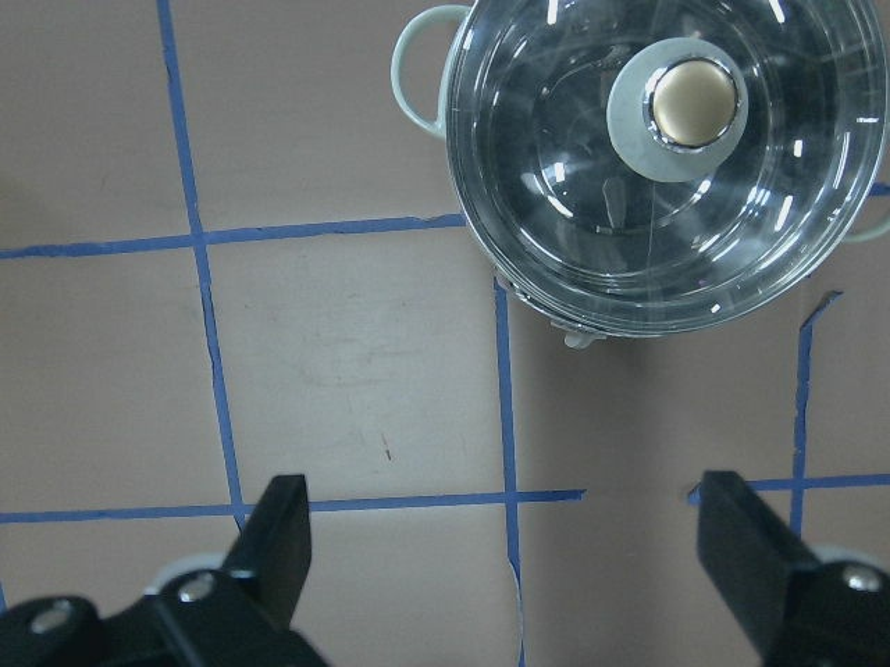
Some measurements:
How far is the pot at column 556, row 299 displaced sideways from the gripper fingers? About 4.2 cm to the right, I think.
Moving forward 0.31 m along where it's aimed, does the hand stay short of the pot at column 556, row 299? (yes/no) No
